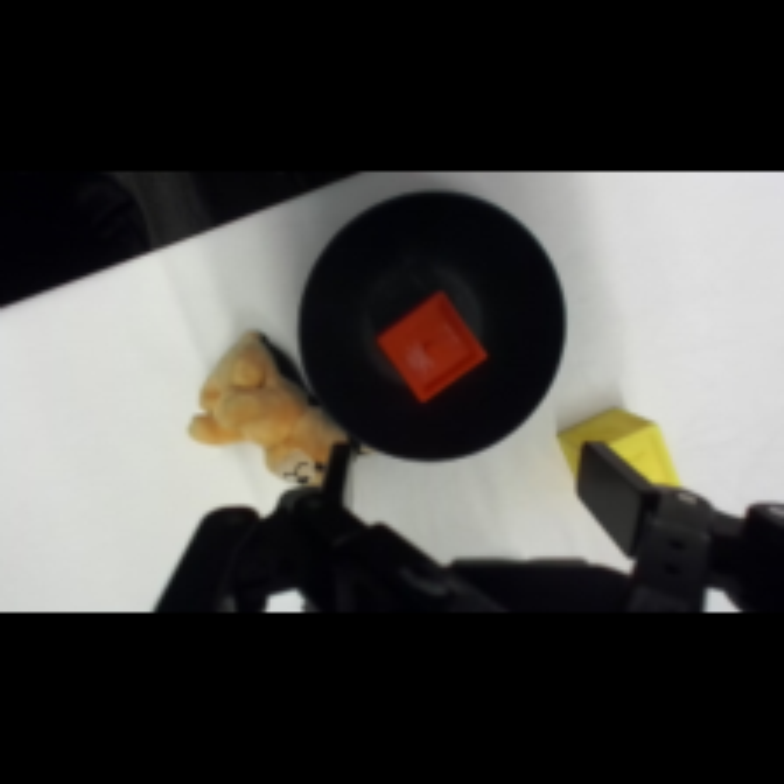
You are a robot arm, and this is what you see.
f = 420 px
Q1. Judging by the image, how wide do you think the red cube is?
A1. Approx. 2.4in

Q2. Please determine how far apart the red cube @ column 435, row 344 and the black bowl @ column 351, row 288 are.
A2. Approx. 3.0in

